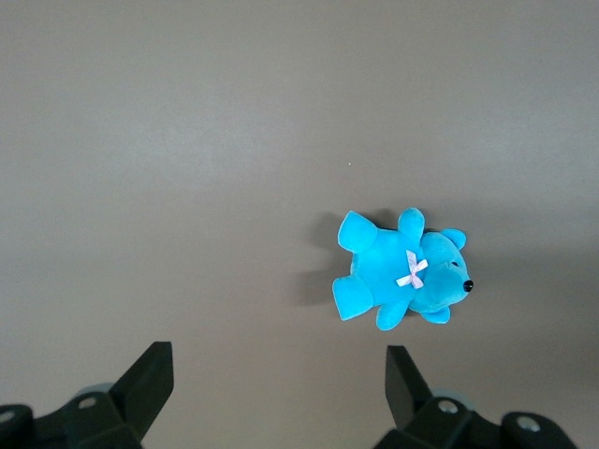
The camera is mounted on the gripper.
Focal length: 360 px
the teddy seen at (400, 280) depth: 0.51 m
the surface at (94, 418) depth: 0.09 m
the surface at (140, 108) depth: 0.52 m
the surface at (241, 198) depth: 0.54 m
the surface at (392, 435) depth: 0.09 m
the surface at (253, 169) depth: 0.53 m
